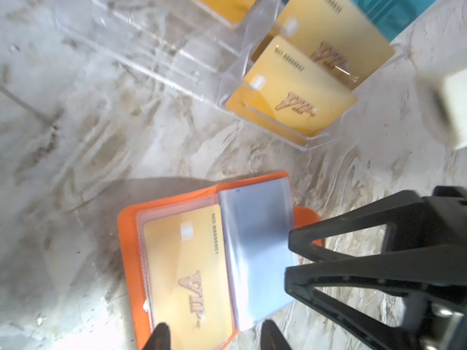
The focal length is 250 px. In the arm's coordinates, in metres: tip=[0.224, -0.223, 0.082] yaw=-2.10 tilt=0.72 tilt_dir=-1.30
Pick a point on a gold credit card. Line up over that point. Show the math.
Gold credit card: pixel (294, 92)
Going straight down, the gripper lands at: (157, 291)
Offset right in the image ≈ 0.091 m
Offset up in the image ≈ 0.120 m
Image right, in the arm's axes = (cos(yaw), sin(yaw)) = (cos(-2.10), sin(-2.10)) = (-0.505, -0.863)
Image up, in the arm's axes = (-sin(yaw), cos(yaw)) = (0.863, -0.505)
Move = offset right × image right + offset up × image up = 0.091 × (-0.505, -0.863) + 0.120 × (0.863, -0.505) = (0.058, -0.139) m
New position = tip + move = (0.224, -0.223) + (0.058, -0.139) = (0.282, -0.362) m
Distance to move = √(0.058² + (-0.139)²) = 0.151 m
Lined up already (within 0.02 m)? 0.151 ≥ 0.02, so no
